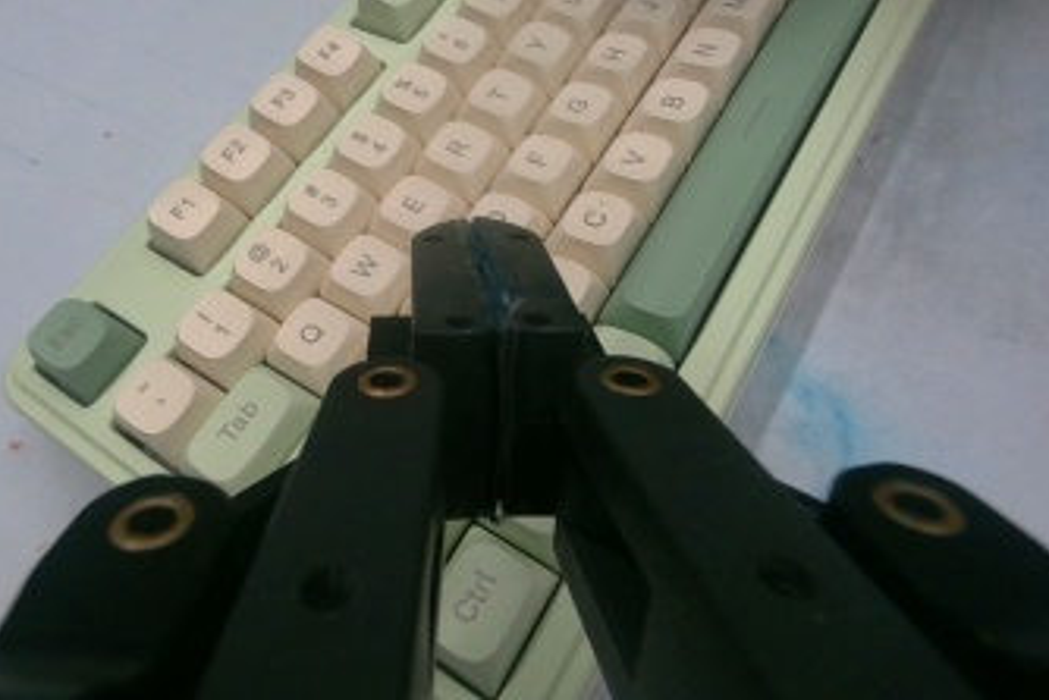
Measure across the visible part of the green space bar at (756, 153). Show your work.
Real span ≈ 1.7 cm
Endpoints: (713, 130), (783, 167)
Apparent span = √((783 - 713)² + (167 - 130)²) = 79 px
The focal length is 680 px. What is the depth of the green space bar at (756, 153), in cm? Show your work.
Depth = focal length × real span / apparent span = 680 × 1.7 / 79 = 14.6 cm
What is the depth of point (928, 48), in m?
0.19
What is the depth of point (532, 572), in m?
0.12
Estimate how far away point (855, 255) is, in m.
0.16
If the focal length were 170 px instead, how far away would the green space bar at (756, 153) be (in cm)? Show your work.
Depth = focal length × real span / apparent span = 170 × 1.7 / 79 = 3.7 cm
